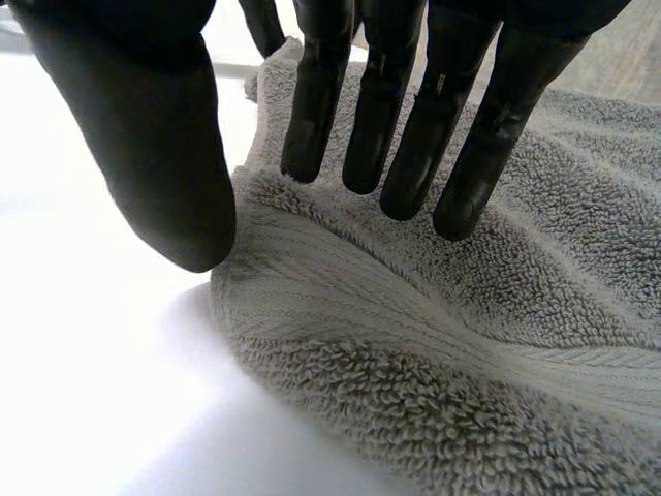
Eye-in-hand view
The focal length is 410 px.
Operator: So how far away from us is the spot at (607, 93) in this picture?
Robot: Close to 580mm.
